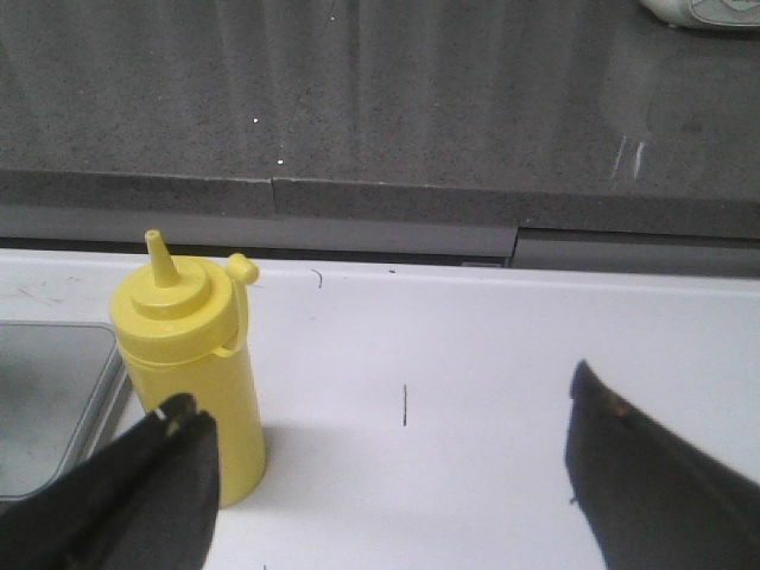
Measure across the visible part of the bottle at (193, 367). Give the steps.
Real span ≈ 6.1 cm
Edge pixels: (127, 370), (249, 365)
Apparent span = √((249 − 127)² + (370 − 365)²) = 122 px
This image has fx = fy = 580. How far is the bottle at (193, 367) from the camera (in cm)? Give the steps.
Depth = focal length × real span ÷ apparent span = 580 × 6.1 ÷ 122 = 29.0 cm
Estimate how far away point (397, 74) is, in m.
0.679
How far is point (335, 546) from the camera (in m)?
0.359
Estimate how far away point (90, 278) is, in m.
0.538
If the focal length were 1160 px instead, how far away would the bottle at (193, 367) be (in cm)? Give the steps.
Depth = focal length × real span ÷ apparent span = 1160 × 6.1 ÷ 122 = 58.0 cm
